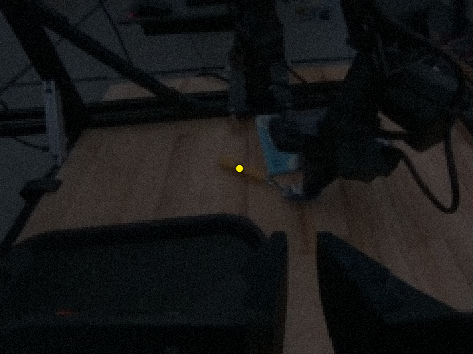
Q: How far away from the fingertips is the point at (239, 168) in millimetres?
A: approx. 441 mm
